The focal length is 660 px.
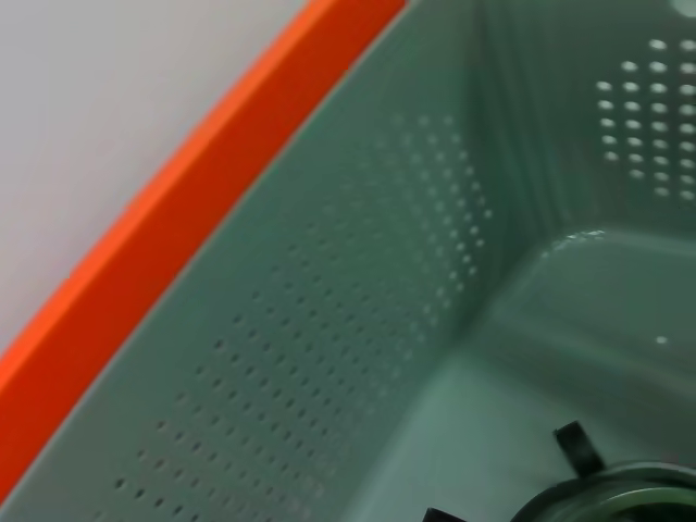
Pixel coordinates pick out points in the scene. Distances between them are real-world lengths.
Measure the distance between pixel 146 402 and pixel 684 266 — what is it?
9.61 inches

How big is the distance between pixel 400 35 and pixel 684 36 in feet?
0.319

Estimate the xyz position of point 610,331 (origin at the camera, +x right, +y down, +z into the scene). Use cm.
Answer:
(12.4, 3.0, 30.6)

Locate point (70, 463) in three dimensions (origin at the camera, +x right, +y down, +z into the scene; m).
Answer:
(-0.077, 0.056, 0.189)

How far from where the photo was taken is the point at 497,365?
0.320 m

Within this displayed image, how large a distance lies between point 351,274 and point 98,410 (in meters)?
0.103

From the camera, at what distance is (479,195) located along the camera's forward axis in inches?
11.46

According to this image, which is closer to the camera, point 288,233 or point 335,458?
point 288,233

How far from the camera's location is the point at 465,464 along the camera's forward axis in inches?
11.84

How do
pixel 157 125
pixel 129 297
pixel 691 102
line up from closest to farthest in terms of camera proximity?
pixel 129 297 < pixel 157 125 < pixel 691 102

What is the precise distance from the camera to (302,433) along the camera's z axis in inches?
10.42

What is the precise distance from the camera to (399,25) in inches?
8.74

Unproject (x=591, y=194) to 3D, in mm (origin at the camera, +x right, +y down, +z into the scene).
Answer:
(117, -33, 312)

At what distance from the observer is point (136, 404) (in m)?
0.199

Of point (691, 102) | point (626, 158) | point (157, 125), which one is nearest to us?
point (157, 125)

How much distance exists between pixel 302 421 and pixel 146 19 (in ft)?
0.509

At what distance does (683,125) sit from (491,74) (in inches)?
3.02

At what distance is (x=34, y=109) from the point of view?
185mm

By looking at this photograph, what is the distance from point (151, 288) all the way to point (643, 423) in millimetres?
210

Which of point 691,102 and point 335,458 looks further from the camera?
point 335,458

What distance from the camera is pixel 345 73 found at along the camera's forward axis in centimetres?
21.4

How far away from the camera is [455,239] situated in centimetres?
29.2

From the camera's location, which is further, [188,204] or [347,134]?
[347,134]
